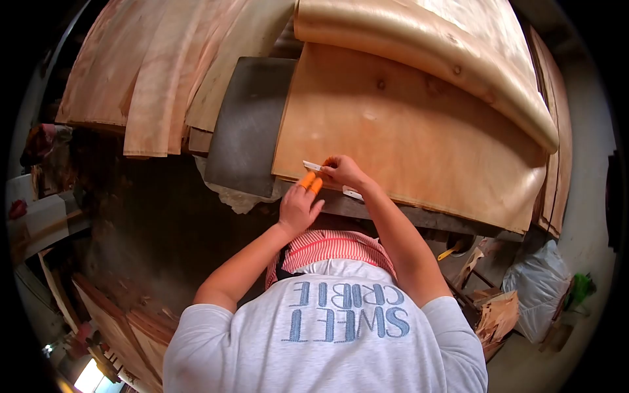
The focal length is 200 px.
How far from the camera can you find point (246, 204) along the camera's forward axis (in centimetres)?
114.9

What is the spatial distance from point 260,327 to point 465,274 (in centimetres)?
201.2

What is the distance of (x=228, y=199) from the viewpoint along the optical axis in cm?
111.1

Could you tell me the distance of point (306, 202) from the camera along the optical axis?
1.441 ft

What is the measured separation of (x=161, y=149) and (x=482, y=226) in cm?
120.4

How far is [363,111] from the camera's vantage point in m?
0.471

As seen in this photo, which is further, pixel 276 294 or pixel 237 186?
pixel 237 186

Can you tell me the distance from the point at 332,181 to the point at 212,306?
374 mm

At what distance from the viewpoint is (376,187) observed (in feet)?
1.311

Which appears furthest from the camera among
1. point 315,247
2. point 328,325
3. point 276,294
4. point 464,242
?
point 464,242

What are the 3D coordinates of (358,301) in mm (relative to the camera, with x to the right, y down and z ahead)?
(53, 121, 218)

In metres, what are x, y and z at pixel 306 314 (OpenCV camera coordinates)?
(-0.009, 0.126, 0.200)

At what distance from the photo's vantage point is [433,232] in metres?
0.744

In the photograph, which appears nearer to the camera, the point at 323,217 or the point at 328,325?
the point at 328,325

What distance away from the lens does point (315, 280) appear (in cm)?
25.0

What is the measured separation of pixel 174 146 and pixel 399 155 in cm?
70.6

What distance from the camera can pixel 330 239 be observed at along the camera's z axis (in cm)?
44.2

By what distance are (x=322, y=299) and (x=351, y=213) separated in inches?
13.46

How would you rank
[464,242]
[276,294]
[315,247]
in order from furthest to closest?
[464,242] > [315,247] > [276,294]

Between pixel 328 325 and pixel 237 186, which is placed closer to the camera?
pixel 328 325

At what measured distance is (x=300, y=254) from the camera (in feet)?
1.378

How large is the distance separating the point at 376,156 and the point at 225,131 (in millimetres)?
414

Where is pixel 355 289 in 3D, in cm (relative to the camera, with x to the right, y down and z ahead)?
(5.3, 11.3, 23.8)
